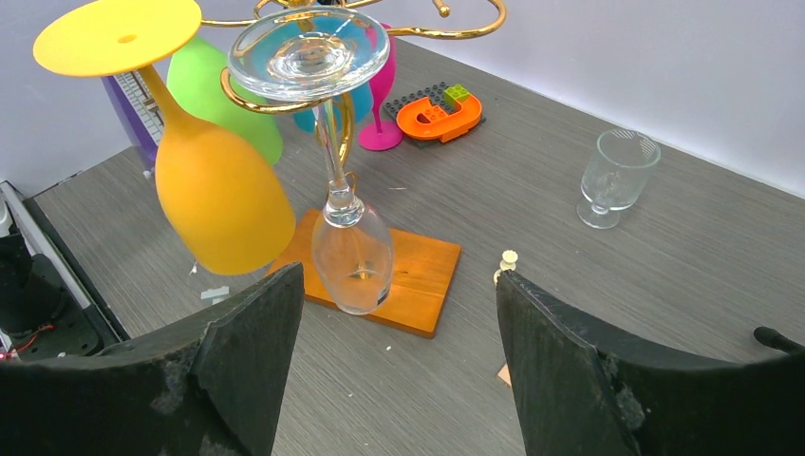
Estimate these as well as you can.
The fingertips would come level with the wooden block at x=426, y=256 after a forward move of 0.209 m.
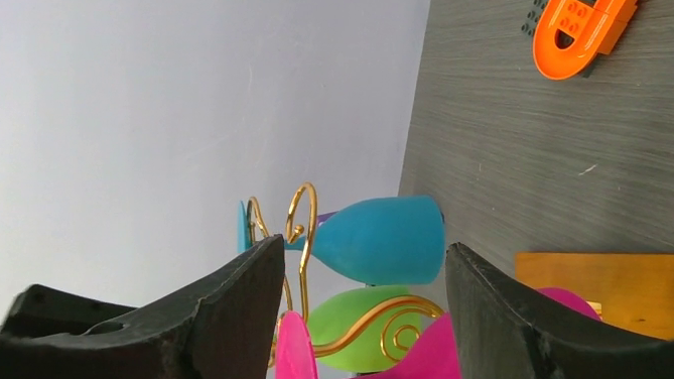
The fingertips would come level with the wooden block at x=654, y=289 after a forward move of 0.092 m.
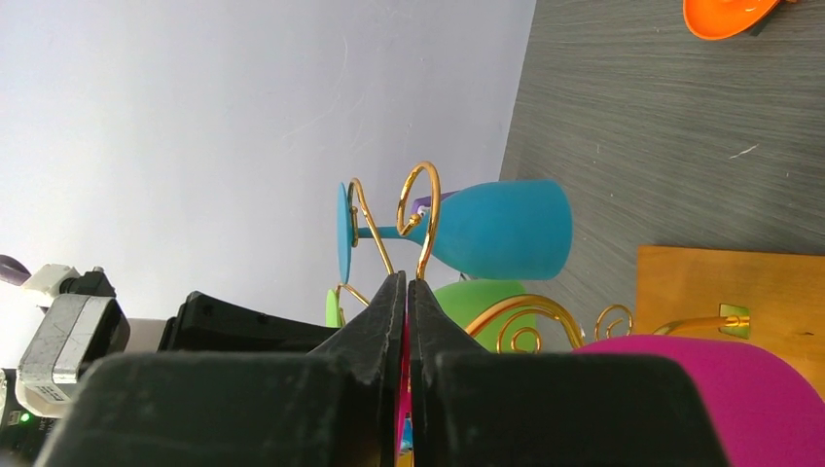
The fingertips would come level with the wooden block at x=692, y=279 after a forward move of 0.136 m.
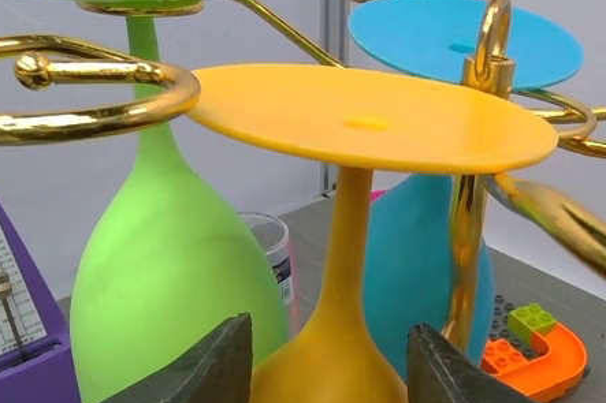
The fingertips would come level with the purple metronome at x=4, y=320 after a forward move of 0.165 m.
